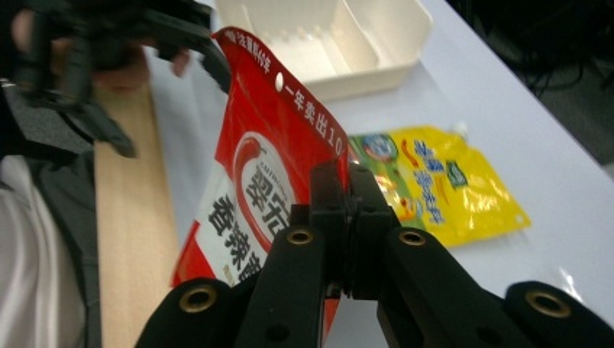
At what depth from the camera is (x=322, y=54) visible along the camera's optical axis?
0.443m

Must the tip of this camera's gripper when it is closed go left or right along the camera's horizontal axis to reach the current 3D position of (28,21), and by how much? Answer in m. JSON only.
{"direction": "left", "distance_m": 0.184}

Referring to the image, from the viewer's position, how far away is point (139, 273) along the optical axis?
0.295m

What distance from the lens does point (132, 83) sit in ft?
0.888

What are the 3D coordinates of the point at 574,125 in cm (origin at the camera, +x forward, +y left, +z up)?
(133.7, -114.7, 20.5)

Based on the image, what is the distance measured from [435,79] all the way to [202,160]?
33.4 cm

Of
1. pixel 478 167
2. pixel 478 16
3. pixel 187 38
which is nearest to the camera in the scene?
pixel 187 38

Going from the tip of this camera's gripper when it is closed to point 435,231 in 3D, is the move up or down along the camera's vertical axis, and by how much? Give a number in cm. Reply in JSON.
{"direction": "down", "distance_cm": 4.9}

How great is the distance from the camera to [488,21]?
1387 mm

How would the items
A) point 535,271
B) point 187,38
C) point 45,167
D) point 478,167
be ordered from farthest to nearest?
point 45,167
point 478,167
point 535,271
point 187,38

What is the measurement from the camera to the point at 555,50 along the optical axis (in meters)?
1.353

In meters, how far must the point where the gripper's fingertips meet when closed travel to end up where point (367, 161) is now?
0.227

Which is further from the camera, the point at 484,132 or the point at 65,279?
the point at 484,132

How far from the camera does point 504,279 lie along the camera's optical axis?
0.997 ft

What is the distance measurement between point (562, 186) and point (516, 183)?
59mm

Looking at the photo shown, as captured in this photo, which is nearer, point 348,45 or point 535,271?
point 535,271

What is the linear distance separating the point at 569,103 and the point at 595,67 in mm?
365

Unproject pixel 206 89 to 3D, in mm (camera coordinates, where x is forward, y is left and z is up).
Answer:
(392, 125, 105)

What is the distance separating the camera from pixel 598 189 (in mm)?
372

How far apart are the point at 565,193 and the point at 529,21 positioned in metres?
1.270

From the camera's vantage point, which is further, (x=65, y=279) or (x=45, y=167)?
(x=45, y=167)

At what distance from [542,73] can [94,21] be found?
6.047 ft

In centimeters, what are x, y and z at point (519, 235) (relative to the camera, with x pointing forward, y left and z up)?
(33.0, -22.5, -6.6)

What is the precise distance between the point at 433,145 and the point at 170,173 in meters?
0.295

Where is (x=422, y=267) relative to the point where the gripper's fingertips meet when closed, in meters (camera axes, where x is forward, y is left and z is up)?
(-0.050, -0.014, -0.012)

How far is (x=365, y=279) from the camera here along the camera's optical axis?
81mm

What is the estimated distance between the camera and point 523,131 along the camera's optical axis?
40.9cm
